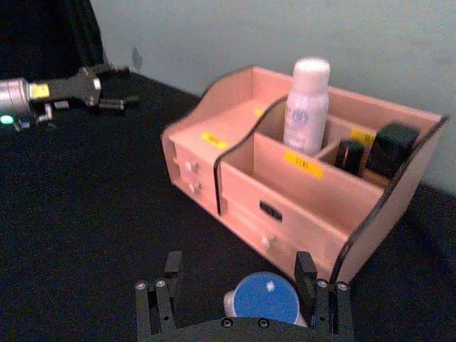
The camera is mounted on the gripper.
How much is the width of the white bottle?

approx. 41 millimetres

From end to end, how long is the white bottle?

approx. 96 millimetres

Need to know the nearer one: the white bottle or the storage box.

the white bottle

